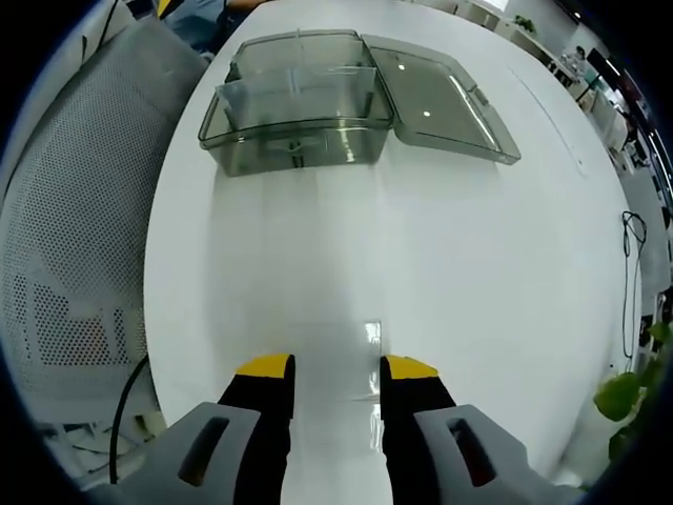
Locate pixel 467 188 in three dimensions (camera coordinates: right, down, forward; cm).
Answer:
(10.2, -5.4, 14.6)

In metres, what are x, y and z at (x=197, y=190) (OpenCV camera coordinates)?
(-0.107, -0.051, 0.141)

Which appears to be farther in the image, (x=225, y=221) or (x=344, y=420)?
(x=225, y=221)

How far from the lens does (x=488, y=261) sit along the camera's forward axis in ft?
0.440

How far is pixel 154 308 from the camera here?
4.78 inches

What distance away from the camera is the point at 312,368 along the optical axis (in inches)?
4.66

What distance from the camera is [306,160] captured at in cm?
13.4

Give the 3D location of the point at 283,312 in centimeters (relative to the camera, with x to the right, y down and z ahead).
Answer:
(-3.1, 3.2, 12.5)

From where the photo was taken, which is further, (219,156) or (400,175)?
(400,175)

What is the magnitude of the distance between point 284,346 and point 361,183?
0.376 feet

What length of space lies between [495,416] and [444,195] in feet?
0.597

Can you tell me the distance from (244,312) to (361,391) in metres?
0.085

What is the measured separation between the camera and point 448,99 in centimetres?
14.2

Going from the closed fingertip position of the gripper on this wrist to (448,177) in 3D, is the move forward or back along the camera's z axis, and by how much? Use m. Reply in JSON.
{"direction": "forward", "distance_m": 0.022}

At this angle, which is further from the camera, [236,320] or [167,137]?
[167,137]

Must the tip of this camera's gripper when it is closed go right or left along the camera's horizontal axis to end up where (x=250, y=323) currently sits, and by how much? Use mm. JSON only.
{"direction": "left", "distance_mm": 56}

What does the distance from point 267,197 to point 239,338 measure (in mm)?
93

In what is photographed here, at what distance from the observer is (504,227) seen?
0.461 ft

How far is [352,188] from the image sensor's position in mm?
143

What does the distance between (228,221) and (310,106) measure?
0.390 ft

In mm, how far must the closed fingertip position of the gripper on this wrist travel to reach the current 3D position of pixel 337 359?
7

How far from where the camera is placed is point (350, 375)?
0.118 m

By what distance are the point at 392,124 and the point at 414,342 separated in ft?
0.427

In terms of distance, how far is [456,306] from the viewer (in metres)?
0.127

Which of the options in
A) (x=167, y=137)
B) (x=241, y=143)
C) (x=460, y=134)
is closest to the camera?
(x=241, y=143)

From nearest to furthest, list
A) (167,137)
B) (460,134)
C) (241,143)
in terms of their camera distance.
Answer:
(241,143), (460,134), (167,137)

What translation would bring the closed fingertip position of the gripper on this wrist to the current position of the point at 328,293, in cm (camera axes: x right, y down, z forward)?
(-0.9, -4.1, 0.3)
